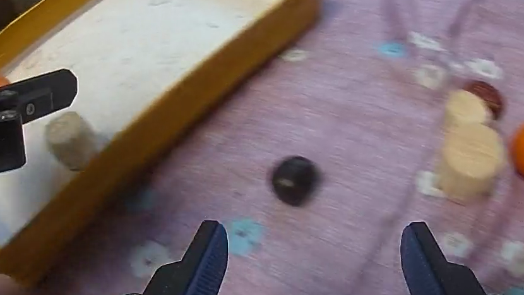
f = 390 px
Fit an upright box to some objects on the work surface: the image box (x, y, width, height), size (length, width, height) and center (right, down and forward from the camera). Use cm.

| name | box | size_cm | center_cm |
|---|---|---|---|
| black ball | [271, 156, 48, 51] | [2.2, 1.9, 1.6] | [1.8, 1.9, 20.3] |

